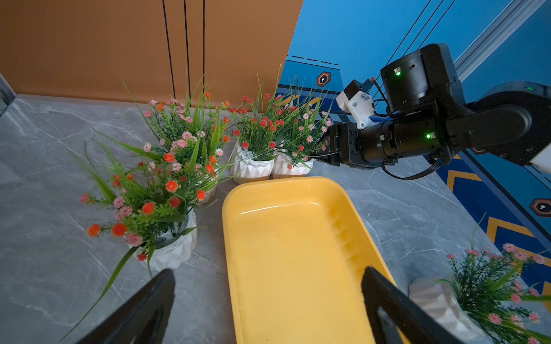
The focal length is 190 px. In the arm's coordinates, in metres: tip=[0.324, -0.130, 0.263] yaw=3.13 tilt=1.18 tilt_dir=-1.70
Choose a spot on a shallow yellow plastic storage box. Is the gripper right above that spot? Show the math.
Shallow yellow plastic storage box: pixel (301, 250)
Spot straight below the gripper: (222, 320)
Error right in the image: about 0.131 m
Error up in the image: about 0.103 m
Image right, in the arm's axes = (cos(yaw), sin(yaw)) = (cos(3.13), sin(3.13)) = (-1.000, 0.012)
Image up, in the arm's axes = (-sin(yaw), cos(yaw)) = (-0.012, -1.000)
Move = error right * image right + error up * image up = 0.131 * (-1.000, 0.012) + 0.103 * (-0.012, -1.000) = (-0.132, -0.101) m
New position = tip + move = (0.324, -0.130) + (-0.132, -0.101) = (0.192, -0.231) m
Distance to move = sqrt((-0.132)^2 + (-0.101)^2) = 0.166 m
Lined up (within 0.02 m)? 0.166 >= 0.02, so no
